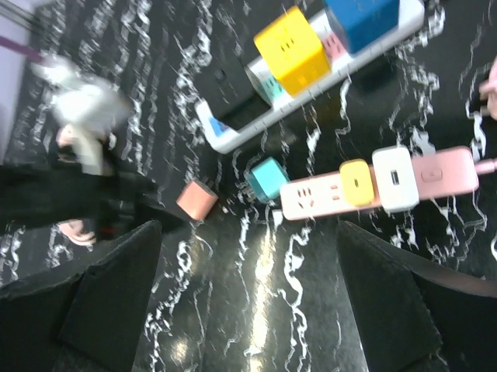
Turn the photo upside down with a half-turn. Is the pink power strip then to the right or left of the yellow plug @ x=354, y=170?
Left.
Seen from the reverse side of a transparent slide of this photo, which side of the pink power strip is the yellow plug on: left or right?
Right.
After a pan to centre the white charger that stops halfway, on which side of centre does the white charger remain, right or left?
Right.
Which way, right or left, should the white charger be pushed, as seen from the camera, to bring it to the middle of the picture?
Left.
